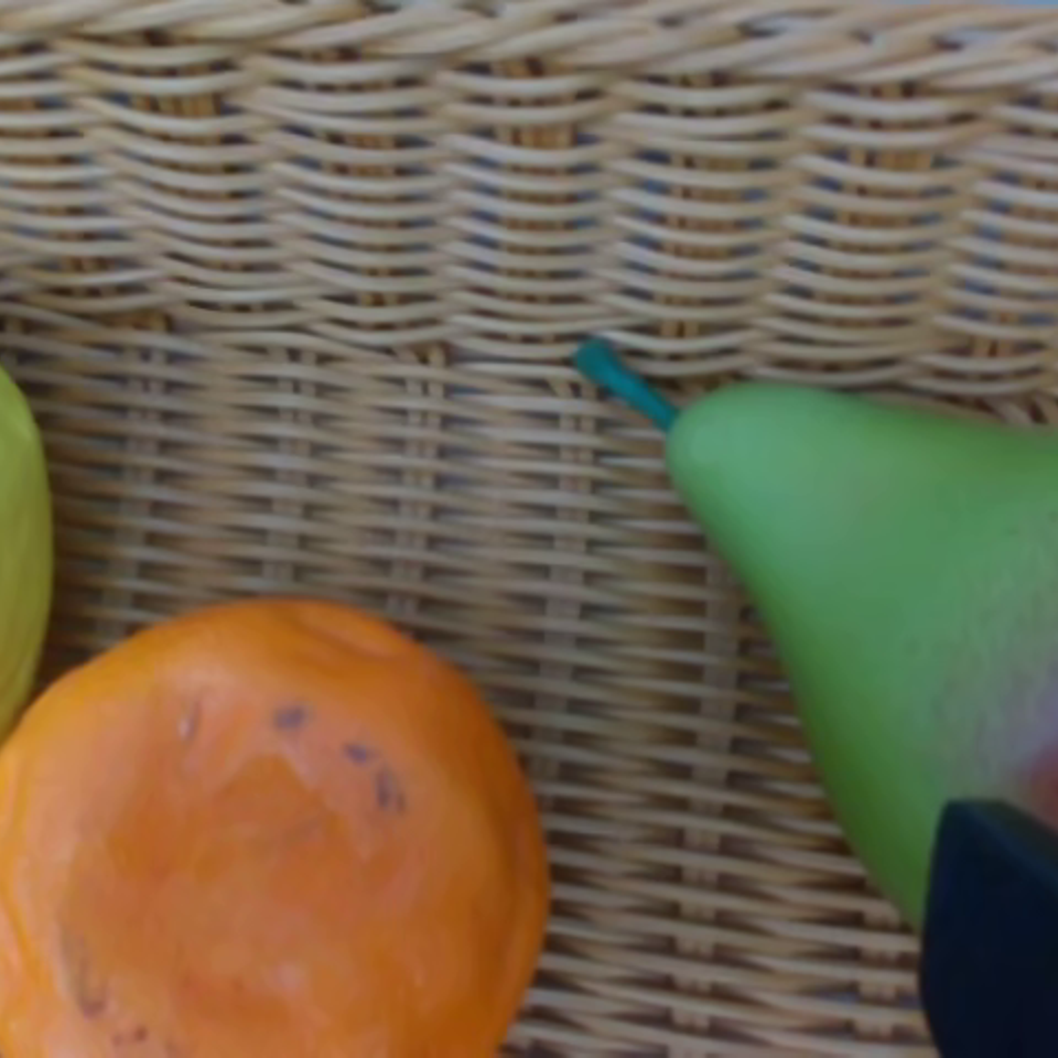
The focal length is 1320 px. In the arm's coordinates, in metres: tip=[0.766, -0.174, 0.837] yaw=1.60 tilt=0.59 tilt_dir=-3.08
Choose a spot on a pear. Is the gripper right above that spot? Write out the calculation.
Pear: pixel (898, 538)
Spot straight below the gripper: (412, 862)
Error right in the image ≈ 0.056 m
Error up in the image ≈ 0.036 m
Image right, in the arm's axes = (cos(yaw), sin(yaw)) = (cos(1.60), sin(1.60)) = (-0.029, 1.000)
Image up, in the arm's axes = (-sin(yaw), cos(yaw)) = (-1.000, -0.029)
Move = error right × image right + error up × image up = 0.056 × (-0.029, 1.000) + 0.036 × (-1.000, -0.029) = (-0.038, 0.055) m
Target = tip + move = (0.766, -0.174) + (-0.038, 0.055) = (0.728, -0.119) m
Length of the move = √((-0.038)² + 0.055²) = 0.067 m
Lined up (within 0.02 m)? 0.067 ≥ 0.02, so no
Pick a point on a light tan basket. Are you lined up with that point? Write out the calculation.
Light tan basket: pixel (289, 254)
Spot straight below the gripper: (412, 862)
Error right in the image ≈ -0.017 m
Error up in the image ≈ 0.092 m
Image right, in the arm's axes = (cos(yaw), sin(yaw)) = (cos(1.60), sin(1.60)) = (-0.029, 1.000)
Image up, in the arm's axes = (-sin(yaw), cos(yaw)) = (-1.000, -0.029)
Move = error right × image right + error up × image up = -0.017 × (-0.029, 1.000) + 0.092 × (-1.000, -0.029) = (-0.092, -0.020) m
Target = tip + move = (0.766, -0.174) + (-0.092, -0.020) = (0.674, -0.194) m
Length of the move = √((-0.092)² + (-0.020)²) = 0.094 m
Lined up (within 0.02 m)? 0.094 ≥ 0.02, so no
